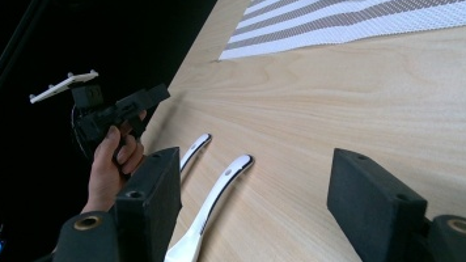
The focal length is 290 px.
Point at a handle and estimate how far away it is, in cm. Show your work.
Position in the image: (244, 161)
Endpoints: (192, 231), (246, 154)
Size in the image = sqrt((246 - 192)^2 + (231 - 154)^2) = 94 px
Actual size: about 7.2 cm
Distance from the camera = focal length * actual size / size in the image = 290 * 7.2 / 94 = 22.2 cm
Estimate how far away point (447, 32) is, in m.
0.135
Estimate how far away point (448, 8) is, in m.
0.140
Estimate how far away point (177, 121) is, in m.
0.418
